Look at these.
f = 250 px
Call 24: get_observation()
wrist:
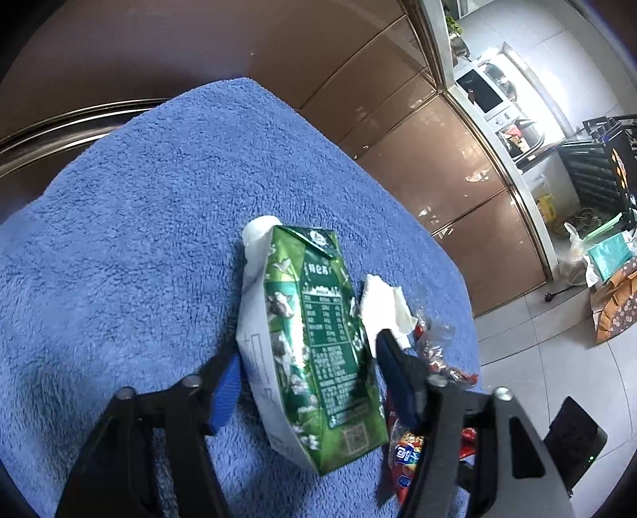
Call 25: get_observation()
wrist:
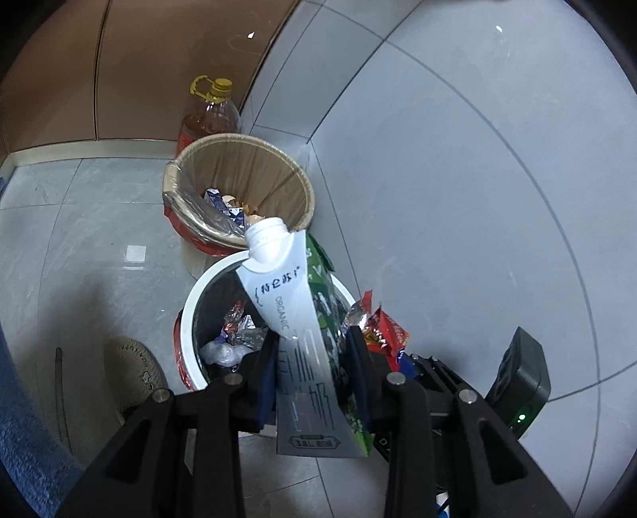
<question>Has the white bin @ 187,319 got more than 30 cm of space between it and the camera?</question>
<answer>no</answer>
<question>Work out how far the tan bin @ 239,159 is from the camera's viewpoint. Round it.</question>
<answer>The z-distance from the camera to the tan bin @ 239,159 is 48 cm.</answer>
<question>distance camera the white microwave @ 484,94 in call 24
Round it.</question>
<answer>The image puts the white microwave @ 484,94 in call 24 at a depth of 86 cm.</answer>
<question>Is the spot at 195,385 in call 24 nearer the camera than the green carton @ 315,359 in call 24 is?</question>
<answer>yes</answer>
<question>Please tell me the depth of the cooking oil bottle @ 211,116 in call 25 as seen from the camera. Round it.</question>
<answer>In camera coordinates, the cooking oil bottle @ 211,116 in call 25 has a depth of 45 cm.</answer>
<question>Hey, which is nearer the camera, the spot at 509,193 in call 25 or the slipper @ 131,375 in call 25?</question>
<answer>Between the spot at 509,193 in call 25 and the slipper @ 131,375 in call 25, the one that comes first in depth is the spot at 509,193 in call 25.</answer>
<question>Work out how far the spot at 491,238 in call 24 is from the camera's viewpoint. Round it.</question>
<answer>As far as I can tell, the spot at 491,238 in call 24 is 79 cm from the camera.</answer>
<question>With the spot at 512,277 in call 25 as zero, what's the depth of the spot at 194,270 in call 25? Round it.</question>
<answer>Along the viewing axis, the spot at 194,270 in call 25 lies beyond the spot at 512,277 in call 25 by 32 cm.</answer>
